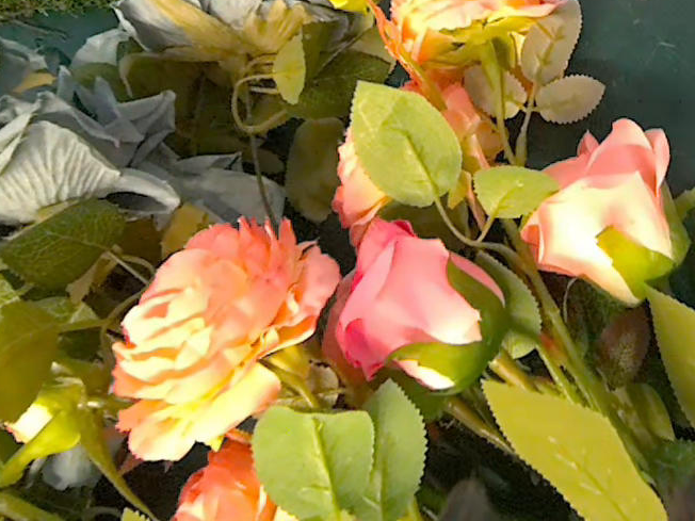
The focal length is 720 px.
- What's the camera depth reading for point column 555, row 183?
- Around 25.2 centimeters
- Depth to point column 518, row 16, please.
- Around 26.4 centimeters
- How far is point column 45, row 225 from where the picture was taken?
- Around 28.3 centimeters
- Which is nearer to the camera, would you say: point column 30, row 486 or point column 192, row 367?
- Point column 192, row 367
- Estimate the distance between the camera and point column 585, row 127.
- Around 29.6 centimeters
- Distance of point column 324, row 328 from the lens?
- Around 26.5 centimeters
